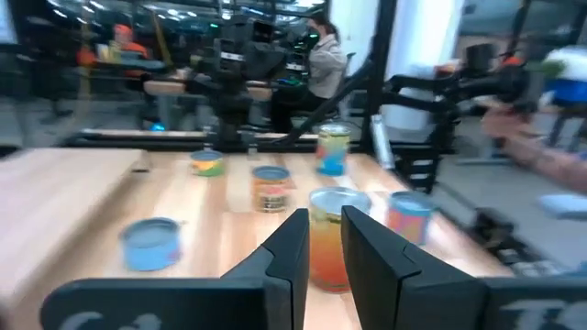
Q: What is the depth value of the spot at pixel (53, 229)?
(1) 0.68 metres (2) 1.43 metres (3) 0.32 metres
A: 3
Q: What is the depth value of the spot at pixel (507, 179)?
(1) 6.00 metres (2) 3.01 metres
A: 2
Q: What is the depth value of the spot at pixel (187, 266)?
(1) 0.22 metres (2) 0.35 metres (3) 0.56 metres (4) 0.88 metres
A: 2
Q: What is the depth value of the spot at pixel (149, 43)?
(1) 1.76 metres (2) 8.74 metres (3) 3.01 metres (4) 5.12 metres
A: 3
